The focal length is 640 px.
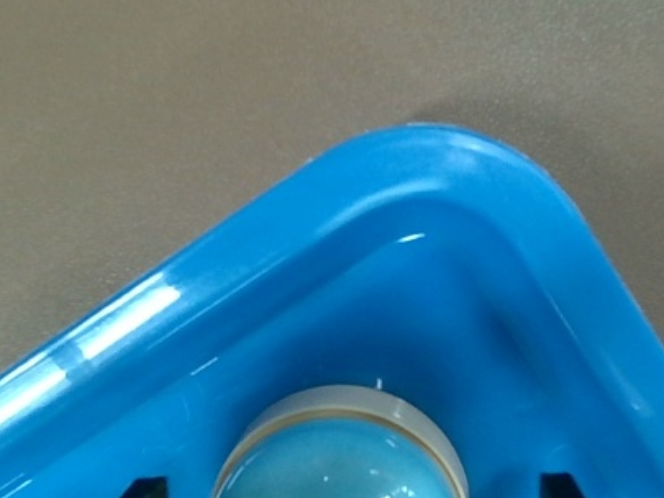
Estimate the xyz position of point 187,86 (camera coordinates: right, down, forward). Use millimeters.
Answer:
(-35, -40, 159)

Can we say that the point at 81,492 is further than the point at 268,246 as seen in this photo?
Yes

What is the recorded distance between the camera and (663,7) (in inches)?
5.53

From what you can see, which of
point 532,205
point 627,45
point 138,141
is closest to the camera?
point 532,205

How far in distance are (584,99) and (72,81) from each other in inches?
4.92

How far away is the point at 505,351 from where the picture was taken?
0.502ft

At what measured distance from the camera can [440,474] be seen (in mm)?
142

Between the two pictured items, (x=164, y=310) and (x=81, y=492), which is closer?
(x=164, y=310)

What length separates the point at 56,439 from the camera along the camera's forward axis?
0.511ft

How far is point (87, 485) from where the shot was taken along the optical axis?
0.174 m

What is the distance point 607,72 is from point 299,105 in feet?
0.243

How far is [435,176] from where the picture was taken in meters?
0.121

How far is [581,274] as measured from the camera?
120 millimetres

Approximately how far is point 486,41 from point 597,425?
9.4 cm

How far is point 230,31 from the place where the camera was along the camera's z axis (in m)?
0.156

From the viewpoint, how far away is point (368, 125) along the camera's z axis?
6.06 inches

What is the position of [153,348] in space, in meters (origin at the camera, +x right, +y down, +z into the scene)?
(-0.037, 0.021, 0.136)

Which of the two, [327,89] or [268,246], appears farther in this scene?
[327,89]

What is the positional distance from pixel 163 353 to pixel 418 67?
87mm

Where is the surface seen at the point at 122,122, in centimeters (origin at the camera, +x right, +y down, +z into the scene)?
(-5.1, -3.1, 16.3)

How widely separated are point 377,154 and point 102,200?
0.080 metres

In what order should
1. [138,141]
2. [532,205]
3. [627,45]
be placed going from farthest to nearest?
1. [138,141]
2. [627,45]
3. [532,205]

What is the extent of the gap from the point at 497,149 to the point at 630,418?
61 mm
